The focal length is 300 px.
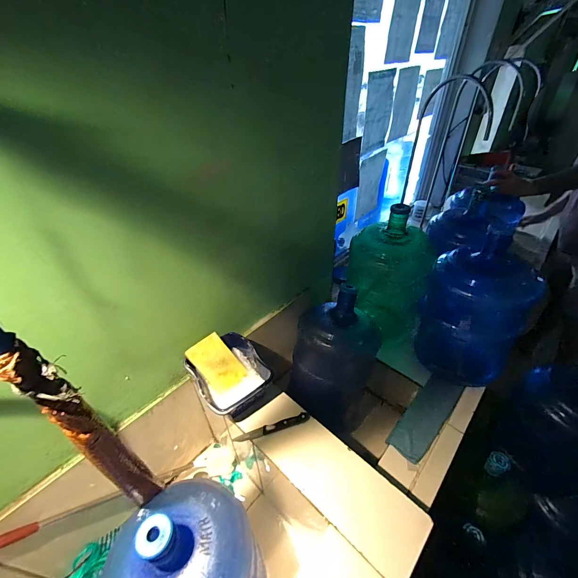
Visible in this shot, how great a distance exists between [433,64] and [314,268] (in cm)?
125.6

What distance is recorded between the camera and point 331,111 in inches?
32.71

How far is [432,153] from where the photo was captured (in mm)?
1818

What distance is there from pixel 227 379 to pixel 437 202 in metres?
1.769

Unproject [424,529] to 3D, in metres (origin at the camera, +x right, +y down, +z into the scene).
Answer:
(0.245, 0.435, 0.534)

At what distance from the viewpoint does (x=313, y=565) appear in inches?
20.10

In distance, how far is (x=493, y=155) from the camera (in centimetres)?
174.7

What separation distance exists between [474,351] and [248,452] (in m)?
0.778

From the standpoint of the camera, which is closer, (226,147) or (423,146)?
(226,147)

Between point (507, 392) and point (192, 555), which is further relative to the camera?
point (507, 392)

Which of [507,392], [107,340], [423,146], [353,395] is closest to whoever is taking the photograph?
[107,340]

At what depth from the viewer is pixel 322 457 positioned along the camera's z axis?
639mm

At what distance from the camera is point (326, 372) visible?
0.902 meters

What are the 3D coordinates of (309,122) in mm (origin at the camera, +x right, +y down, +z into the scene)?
(57, -456, 809)

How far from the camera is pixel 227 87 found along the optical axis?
0.634m

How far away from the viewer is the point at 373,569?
19.51 inches

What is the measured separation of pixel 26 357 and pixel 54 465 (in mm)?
539

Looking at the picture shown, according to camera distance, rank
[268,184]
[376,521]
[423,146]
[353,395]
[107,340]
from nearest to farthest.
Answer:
[376,521] < [107,340] < [268,184] < [353,395] < [423,146]

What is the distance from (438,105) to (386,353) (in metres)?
1.510

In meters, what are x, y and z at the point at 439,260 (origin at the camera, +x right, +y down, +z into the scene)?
(0.443, -0.084, 0.872)

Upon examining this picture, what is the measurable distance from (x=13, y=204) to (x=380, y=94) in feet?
4.160

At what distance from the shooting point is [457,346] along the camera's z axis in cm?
91.2

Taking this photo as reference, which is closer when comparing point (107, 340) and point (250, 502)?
point (107, 340)
